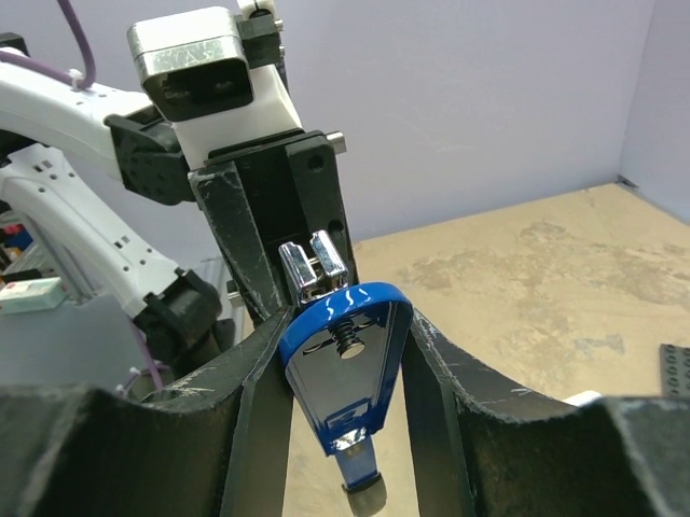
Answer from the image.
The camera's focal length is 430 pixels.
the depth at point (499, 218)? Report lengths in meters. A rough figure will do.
The depth is 0.76 m.
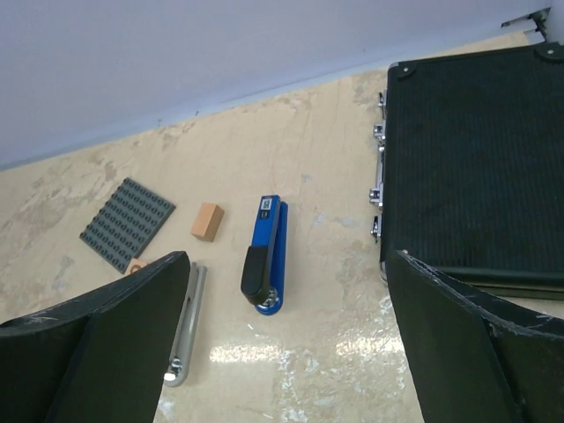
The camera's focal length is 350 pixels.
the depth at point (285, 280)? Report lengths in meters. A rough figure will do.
The depth is 0.44 m.
